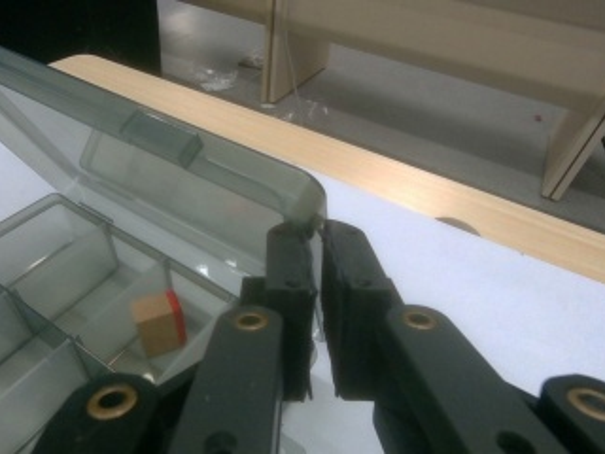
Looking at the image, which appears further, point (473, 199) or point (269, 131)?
point (269, 131)

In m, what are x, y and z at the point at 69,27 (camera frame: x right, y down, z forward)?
(-0.732, -0.626, 1.232)

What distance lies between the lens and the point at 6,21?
1.050 m

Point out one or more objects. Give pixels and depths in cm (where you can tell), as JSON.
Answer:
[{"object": "lid", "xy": [159, 150]}, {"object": "block", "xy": [159, 320], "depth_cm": 20.6}]

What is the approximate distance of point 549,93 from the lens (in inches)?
55.59

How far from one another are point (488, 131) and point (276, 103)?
976mm

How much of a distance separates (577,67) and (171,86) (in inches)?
52.85

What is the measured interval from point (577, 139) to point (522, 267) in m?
1.391

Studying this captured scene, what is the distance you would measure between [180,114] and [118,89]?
0.100 m

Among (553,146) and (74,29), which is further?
(553,146)

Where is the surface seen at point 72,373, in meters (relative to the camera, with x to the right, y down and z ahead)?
(-0.114, 0.073, 0.195)

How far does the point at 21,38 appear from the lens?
1.109 meters

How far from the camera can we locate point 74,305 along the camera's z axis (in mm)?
244

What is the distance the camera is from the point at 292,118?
1.796 m

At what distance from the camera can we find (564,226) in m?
0.395

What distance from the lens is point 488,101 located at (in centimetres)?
216.5

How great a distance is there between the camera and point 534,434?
4.8 centimetres
